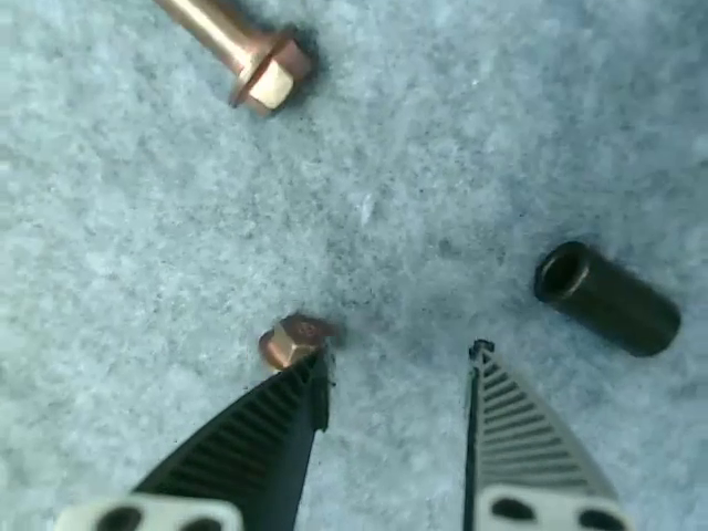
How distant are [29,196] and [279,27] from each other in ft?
0.241

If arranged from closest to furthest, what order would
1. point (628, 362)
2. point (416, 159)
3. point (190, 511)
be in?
point (190, 511), point (416, 159), point (628, 362)

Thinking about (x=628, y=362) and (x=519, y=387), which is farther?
(x=628, y=362)

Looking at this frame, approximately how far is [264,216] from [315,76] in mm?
36

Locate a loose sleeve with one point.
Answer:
(605,297)

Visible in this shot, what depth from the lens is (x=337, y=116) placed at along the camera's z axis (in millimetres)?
117

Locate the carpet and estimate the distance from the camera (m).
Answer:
(465, 144), 0.120 m

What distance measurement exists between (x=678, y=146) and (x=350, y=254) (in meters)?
0.085

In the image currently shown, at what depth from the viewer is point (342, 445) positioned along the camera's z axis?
158mm

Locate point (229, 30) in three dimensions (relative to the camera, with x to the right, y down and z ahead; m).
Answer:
(-0.025, -0.047, 0.101)

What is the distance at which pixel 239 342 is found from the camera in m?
0.141

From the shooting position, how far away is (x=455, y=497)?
16.9cm

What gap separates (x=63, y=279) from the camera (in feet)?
0.431

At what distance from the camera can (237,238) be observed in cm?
12.8

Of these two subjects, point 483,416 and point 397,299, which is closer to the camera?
point 483,416

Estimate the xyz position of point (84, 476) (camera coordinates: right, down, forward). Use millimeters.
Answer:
(-86, 67, 159)

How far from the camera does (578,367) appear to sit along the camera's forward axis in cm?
14.9

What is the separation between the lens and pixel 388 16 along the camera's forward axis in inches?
4.27

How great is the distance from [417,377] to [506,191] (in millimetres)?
60
